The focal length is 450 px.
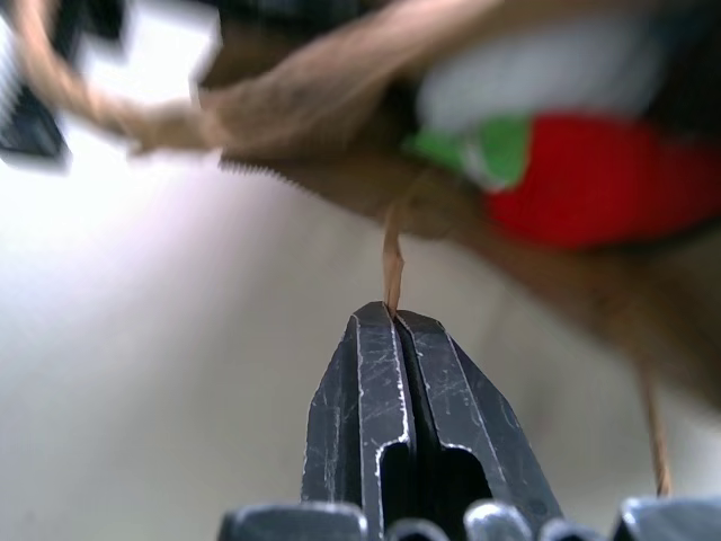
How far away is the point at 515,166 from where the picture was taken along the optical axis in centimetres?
13.5

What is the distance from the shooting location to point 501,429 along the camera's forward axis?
62mm

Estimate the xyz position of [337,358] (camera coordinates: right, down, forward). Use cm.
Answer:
(-0.3, 1.4, 7.4)

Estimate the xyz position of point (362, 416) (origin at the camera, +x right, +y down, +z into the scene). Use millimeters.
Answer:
(1, 20, 62)

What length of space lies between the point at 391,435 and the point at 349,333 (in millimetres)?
24

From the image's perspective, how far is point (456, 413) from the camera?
6.2 centimetres

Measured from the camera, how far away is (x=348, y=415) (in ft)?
0.205

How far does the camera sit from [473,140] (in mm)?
134

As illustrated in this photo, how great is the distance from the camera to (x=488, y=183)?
143 mm

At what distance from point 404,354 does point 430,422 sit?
15 millimetres

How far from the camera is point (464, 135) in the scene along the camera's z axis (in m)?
0.135

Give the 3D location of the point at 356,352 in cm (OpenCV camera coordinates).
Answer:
(0.0, 1.3, 7.2)

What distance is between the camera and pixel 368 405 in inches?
2.47

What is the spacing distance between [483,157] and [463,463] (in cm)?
10.0

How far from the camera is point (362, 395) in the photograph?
6.4 cm
